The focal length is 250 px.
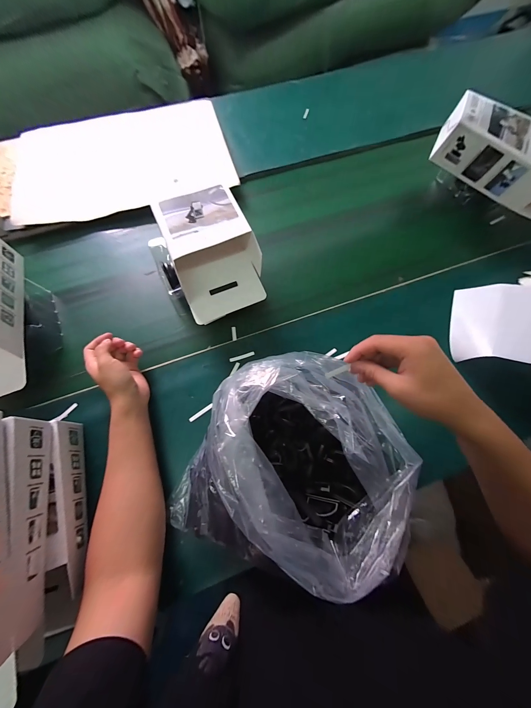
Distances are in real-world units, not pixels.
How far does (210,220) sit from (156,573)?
1.656 feet

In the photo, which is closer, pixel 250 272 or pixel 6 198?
pixel 250 272

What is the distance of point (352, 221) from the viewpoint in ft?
1.89

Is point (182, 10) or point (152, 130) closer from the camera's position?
point (152, 130)

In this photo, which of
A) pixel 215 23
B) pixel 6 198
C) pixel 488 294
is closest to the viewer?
pixel 488 294

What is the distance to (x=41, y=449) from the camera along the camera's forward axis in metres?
0.32

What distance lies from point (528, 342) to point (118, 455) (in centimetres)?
65.6

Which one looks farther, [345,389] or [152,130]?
[152,130]

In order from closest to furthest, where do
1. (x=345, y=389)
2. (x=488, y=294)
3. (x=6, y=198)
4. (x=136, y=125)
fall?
(x=345, y=389) → (x=488, y=294) → (x=6, y=198) → (x=136, y=125)

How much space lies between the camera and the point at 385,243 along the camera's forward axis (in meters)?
0.57

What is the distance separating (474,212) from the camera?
60.1 cm

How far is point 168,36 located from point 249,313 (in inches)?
51.46

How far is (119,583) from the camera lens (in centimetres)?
28.6

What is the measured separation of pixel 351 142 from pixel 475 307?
1.741ft

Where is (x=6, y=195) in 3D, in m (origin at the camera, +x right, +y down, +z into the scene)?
(-0.603, -0.369, 0.585)

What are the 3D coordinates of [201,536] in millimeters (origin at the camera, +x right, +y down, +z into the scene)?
(-88, 250, 344)

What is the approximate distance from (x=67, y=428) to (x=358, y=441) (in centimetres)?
41.3

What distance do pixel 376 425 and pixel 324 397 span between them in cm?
8.7

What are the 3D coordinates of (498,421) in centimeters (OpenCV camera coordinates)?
(22.6, 6.6, 24.4)

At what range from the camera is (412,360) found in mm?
245

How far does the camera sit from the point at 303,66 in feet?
3.94

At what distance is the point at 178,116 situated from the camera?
0.69 metres

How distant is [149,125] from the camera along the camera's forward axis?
27.35 inches
